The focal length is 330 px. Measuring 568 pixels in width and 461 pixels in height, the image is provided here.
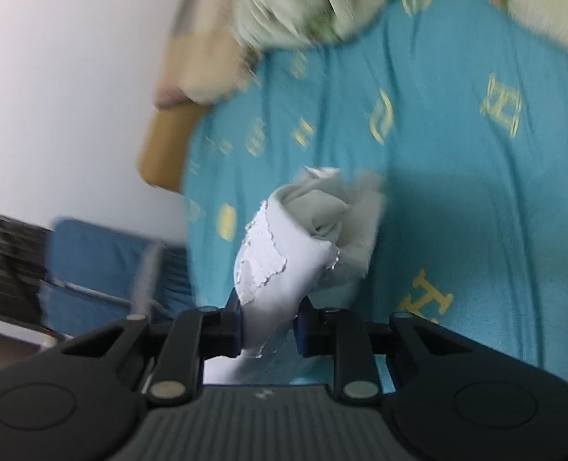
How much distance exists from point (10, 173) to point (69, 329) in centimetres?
95.8

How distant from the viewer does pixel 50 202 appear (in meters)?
1.237

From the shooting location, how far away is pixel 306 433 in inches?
1.87

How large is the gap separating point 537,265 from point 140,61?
131.8 cm

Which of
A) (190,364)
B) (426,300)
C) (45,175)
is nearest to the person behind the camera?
(190,364)

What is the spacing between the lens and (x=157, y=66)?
108.7cm

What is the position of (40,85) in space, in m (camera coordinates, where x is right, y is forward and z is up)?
(-0.967, 0.955, 0.571)

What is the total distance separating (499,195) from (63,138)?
1.445 m

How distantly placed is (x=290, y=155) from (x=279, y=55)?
0.353 meters

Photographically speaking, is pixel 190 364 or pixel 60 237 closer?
pixel 190 364

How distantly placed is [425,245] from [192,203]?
79.9 cm

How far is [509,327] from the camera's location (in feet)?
0.613

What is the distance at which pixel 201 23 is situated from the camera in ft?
2.834

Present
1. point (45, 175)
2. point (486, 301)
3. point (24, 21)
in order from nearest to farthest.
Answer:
point (486, 301) → point (24, 21) → point (45, 175)

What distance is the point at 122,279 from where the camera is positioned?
1.496m

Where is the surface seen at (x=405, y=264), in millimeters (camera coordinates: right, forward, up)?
(112, 289, -32)

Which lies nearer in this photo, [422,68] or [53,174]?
[422,68]

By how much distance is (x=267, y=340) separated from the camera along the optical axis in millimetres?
119

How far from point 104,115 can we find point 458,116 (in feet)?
4.191

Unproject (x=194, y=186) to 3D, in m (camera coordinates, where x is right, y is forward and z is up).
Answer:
(-0.276, 0.993, 0.136)

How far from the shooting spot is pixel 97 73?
3.354 ft

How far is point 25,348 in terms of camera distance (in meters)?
1.573
